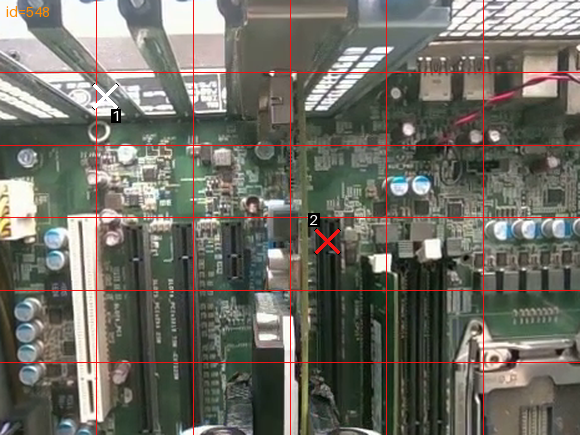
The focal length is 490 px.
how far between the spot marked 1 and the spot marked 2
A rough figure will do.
10 cm.
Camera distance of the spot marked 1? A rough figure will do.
16 cm.
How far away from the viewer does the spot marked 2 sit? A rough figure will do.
21 cm.
